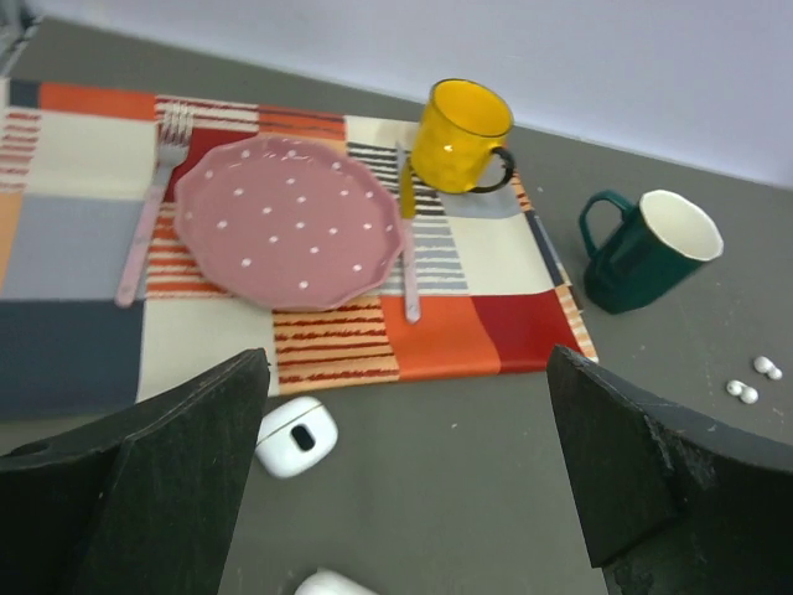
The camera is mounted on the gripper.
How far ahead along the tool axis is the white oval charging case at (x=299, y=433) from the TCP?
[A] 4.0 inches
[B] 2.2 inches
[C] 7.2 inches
B

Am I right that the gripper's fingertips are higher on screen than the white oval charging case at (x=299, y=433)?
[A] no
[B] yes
B

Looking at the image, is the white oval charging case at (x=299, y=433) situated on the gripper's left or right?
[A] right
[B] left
B

